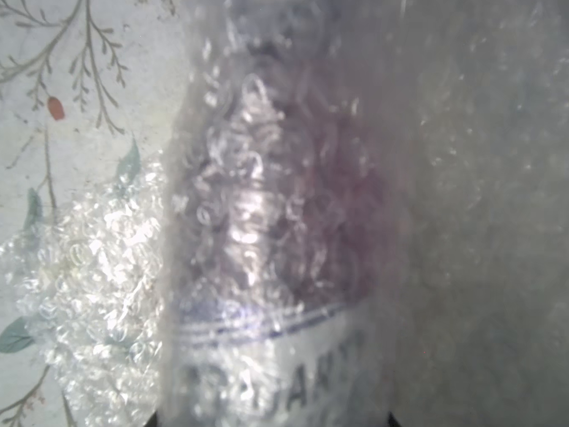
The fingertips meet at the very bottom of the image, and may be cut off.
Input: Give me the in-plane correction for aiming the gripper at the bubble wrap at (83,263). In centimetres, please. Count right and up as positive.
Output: -7.4, 3.2
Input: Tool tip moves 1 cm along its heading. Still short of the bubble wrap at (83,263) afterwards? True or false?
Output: True.
